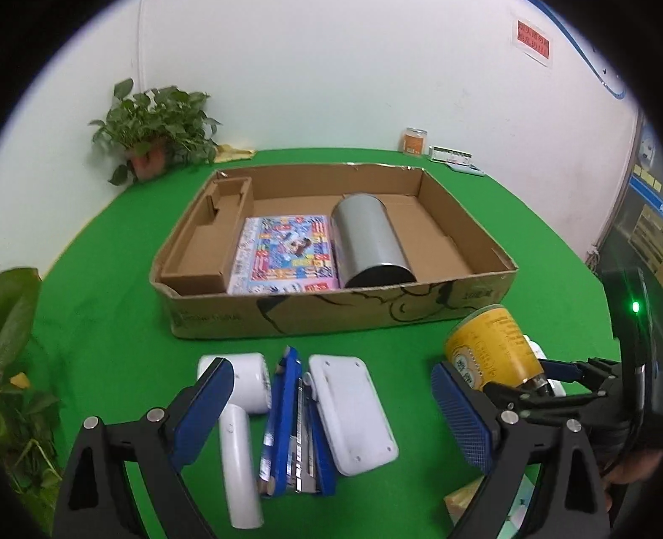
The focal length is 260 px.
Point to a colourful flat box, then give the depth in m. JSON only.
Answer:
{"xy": [283, 254], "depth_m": 0.305}

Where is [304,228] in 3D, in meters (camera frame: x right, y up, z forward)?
(-0.037, 0.055, 0.348)

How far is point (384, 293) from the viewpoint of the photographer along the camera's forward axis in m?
0.239

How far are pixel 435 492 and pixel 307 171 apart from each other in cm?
51.0

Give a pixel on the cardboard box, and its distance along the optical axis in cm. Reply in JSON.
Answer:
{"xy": [287, 320], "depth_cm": 24.5}

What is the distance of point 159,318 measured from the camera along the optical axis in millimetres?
269

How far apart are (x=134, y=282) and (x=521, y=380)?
492 millimetres

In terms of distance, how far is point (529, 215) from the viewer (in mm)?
587

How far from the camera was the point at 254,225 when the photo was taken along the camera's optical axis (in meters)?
0.350

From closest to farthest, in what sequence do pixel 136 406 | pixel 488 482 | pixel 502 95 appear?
pixel 488 482
pixel 136 406
pixel 502 95

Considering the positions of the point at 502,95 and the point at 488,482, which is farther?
the point at 502,95

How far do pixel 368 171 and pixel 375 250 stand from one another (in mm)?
277

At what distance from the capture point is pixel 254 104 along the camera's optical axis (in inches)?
27.59

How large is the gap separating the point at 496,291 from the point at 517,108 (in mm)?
1040

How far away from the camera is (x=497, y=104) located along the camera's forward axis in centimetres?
73.1

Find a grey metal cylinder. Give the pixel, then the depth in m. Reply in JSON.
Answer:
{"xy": [372, 244], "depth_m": 0.273}

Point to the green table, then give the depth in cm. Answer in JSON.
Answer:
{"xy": [519, 231], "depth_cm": 49.5}

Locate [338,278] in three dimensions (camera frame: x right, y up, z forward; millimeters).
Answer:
(7, -10, 279)

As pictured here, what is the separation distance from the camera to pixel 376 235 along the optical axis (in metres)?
0.282

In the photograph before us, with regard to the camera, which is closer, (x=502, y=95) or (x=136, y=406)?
(x=136, y=406)

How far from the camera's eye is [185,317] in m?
0.226
